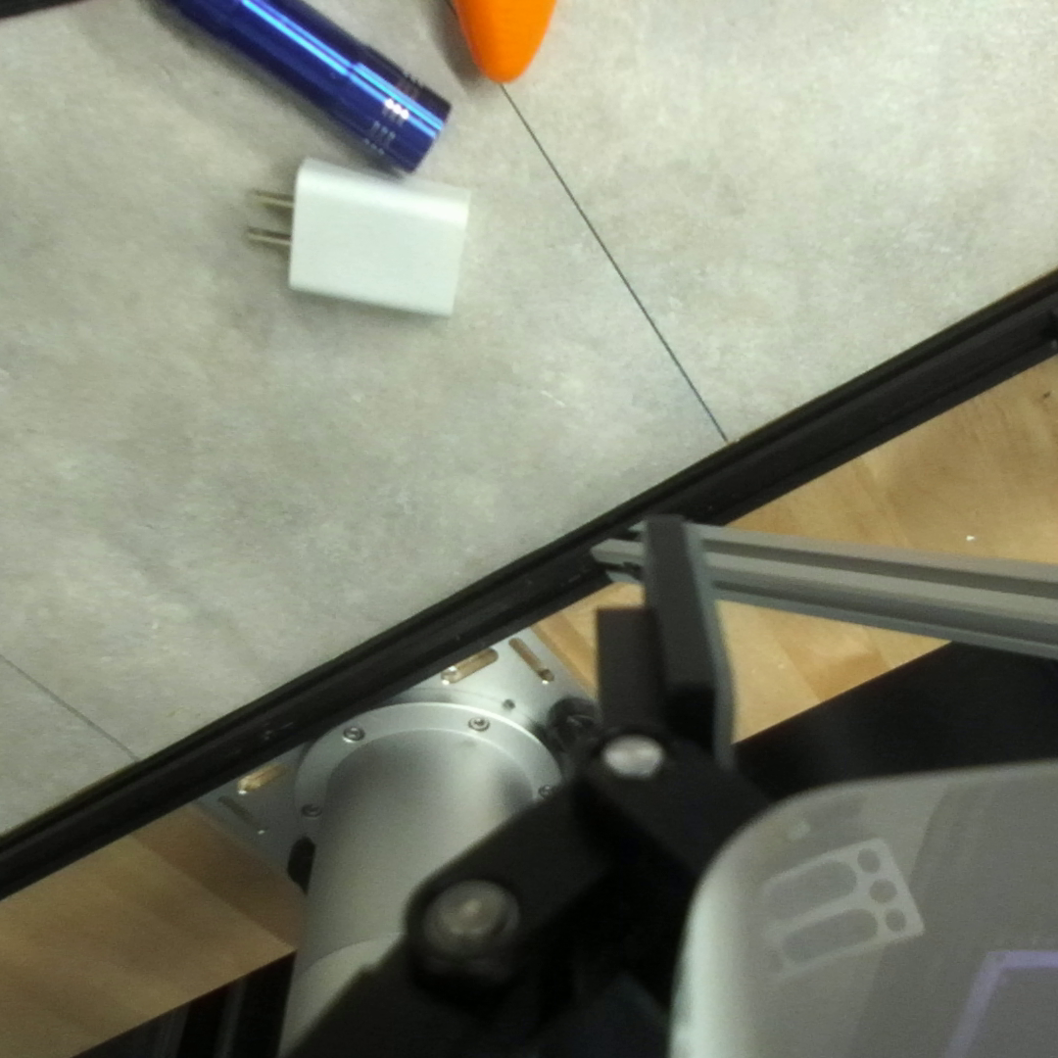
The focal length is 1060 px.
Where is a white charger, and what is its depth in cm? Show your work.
Position in the image: (372, 240)
Edge pixels: (344, 298), (366, 174)
Size in the image = sqrt((366 - 344)**2 + (298 - 174)**2) = 126 px
Actual size ~ 3.9 cm
Distance = focal length * actual size / size in the image = 1060 * 3.9 / 126 = 32.8 cm
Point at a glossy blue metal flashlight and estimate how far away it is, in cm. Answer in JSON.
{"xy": [392, 119], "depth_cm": 30.9}
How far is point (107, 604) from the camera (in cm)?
42.7
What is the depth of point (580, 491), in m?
0.41
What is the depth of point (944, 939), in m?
0.07
